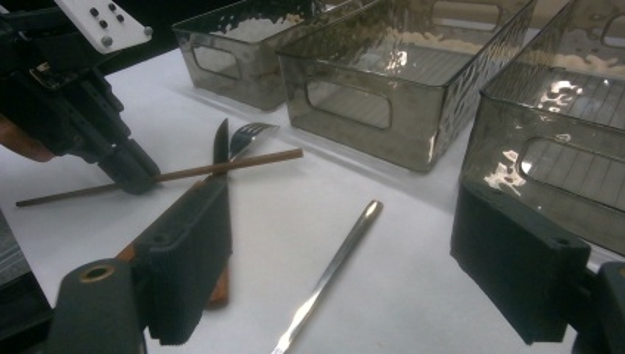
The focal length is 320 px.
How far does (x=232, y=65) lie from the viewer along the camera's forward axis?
13.63 inches

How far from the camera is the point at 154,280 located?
6.5 centimetres

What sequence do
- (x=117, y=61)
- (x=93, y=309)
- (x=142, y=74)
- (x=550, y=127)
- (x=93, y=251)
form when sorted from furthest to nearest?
(x=117, y=61) > (x=142, y=74) > (x=93, y=251) > (x=550, y=127) > (x=93, y=309)

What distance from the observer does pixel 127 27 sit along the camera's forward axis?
0.206 meters

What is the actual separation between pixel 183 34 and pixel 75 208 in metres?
0.225

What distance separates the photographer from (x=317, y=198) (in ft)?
0.817

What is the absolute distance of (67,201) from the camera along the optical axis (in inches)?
10.85

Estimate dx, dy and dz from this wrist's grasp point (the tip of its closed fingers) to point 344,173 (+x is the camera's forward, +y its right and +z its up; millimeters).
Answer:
(156, 18, 10)

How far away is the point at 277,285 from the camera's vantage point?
0.197 metres

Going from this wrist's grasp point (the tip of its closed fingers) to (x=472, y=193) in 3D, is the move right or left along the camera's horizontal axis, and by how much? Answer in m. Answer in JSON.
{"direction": "right", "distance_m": 0.038}

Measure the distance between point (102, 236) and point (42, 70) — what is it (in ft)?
0.394

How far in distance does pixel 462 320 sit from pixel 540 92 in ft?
0.930

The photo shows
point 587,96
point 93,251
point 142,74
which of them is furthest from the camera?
point 142,74

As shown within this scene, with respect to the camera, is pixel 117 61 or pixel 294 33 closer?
pixel 294 33

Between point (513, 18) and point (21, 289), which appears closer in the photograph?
point (21, 289)

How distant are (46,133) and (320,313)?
0.205m

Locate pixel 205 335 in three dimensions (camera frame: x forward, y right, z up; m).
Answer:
(0.178, -0.059, -0.088)

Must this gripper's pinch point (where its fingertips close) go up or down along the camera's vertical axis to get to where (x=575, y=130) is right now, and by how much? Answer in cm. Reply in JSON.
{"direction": "up", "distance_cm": 3.1}

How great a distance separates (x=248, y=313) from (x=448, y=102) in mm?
191

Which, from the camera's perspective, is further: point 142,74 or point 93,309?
point 142,74

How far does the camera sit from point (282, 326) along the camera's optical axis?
17.8 cm

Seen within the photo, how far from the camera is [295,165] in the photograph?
0.923ft

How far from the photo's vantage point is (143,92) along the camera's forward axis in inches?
16.76

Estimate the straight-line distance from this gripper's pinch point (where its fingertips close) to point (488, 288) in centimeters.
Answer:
5.3

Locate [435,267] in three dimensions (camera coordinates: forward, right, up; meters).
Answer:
(0.195, 0.075, -0.055)

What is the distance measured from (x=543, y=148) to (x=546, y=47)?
10.7 cm

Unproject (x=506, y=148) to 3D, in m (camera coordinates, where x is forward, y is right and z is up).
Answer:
(0.197, 0.120, 0.018)
